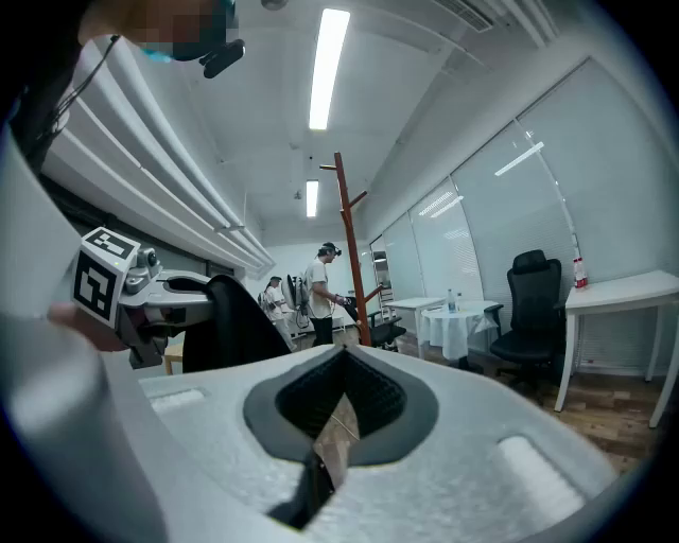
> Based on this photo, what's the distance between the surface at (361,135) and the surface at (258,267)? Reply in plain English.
About 3.95 metres apart.
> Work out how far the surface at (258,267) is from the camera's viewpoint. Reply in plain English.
4.14 metres or so.
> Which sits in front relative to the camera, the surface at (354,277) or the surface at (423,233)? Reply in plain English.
That's the surface at (354,277).
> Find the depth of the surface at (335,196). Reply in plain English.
3.91 metres, roughly.
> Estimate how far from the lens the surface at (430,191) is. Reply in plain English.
2.26 metres or so.
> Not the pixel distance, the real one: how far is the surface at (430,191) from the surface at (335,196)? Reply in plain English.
Straight line: 2.36 metres.
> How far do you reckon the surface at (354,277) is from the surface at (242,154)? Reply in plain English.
Roughly 2.84 metres in a straight line.
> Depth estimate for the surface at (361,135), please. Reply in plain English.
Depth: 2.21 metres.
